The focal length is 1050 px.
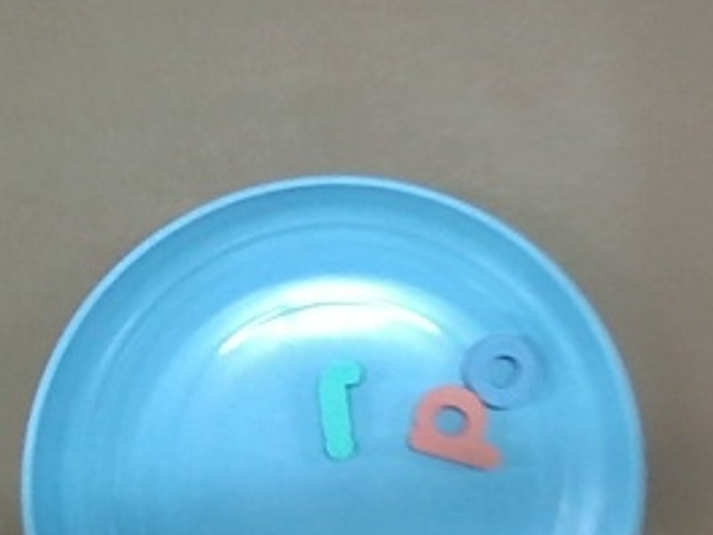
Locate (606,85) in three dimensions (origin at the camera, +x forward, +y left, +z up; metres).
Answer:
(0.369, -0.090, 0.065)

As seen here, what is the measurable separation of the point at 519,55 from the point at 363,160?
6.7cm

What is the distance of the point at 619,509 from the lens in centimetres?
34.5

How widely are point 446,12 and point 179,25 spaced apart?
0.300 ft

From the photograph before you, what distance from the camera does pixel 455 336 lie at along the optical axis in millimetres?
357

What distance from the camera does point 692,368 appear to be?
36.6 cm

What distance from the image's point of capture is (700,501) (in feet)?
1.192

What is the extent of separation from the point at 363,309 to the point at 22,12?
0.150 metres

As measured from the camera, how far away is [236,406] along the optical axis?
14.02 inches

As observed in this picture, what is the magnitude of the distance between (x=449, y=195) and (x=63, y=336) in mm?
135

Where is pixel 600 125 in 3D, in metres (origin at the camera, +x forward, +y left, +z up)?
(0.369, -0.088, 0.050)

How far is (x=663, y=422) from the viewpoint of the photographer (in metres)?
0.365

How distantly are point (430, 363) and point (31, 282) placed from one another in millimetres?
136

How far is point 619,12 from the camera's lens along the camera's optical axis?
371mm

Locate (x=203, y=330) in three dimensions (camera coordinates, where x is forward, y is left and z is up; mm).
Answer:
(356, 50, -21)

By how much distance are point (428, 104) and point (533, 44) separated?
4.3 cm

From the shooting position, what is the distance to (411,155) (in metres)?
0.367

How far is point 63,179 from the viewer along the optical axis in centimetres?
36.5
